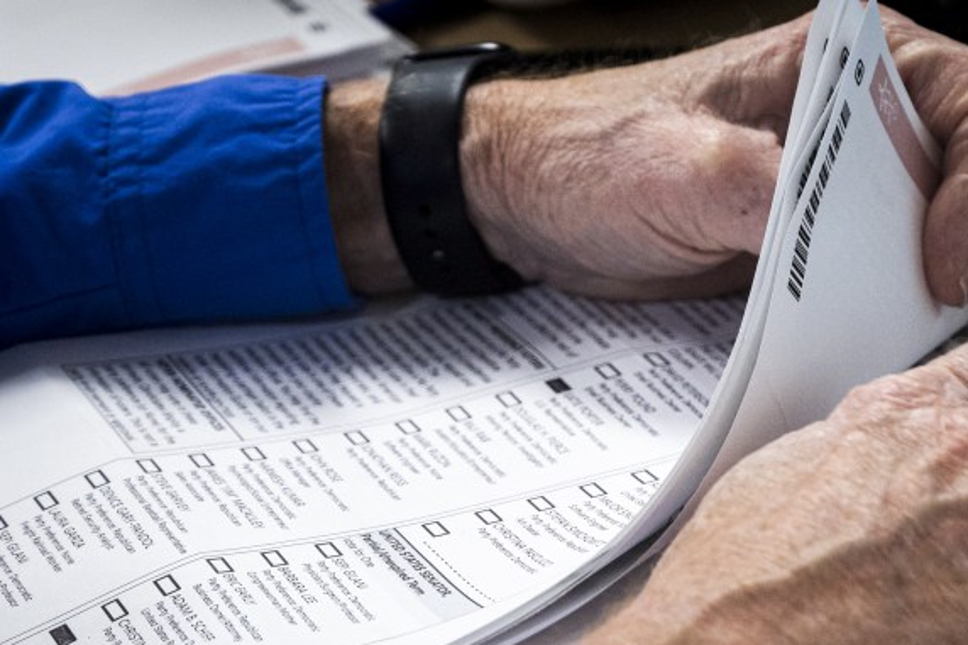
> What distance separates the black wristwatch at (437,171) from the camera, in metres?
0.574 m
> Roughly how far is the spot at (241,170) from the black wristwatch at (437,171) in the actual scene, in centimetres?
5.1 cm
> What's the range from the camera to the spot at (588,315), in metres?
0.562 m
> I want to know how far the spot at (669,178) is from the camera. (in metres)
0.541 m
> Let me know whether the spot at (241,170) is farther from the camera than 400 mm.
Yes
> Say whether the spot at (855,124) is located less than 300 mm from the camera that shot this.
No
